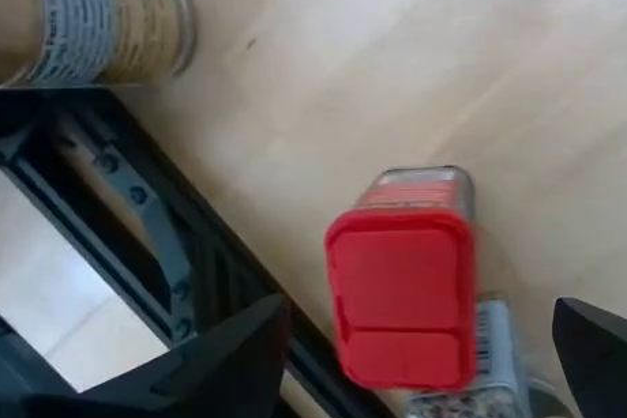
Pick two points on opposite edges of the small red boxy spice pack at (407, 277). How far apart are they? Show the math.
Physical span ≈ 4.8 cm
Edges: (331, 279), (475, 277)
Apparent span = √((475 − 331)² + (279 − 277)²) = 144 px
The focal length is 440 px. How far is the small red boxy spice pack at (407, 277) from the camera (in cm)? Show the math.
Depth = focal length × physical span ÷ apparent span = 440 × 4.8 ÷ 144 = 14.7 cm
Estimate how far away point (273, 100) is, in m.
0.22
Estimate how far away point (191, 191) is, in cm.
24.2
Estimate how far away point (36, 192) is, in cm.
24.7
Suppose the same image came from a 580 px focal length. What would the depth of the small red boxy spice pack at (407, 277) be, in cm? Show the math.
Depth = focal length × physical span ÷ apparent span = 580 × 4.8 ÷ 144 = 19.3 cm
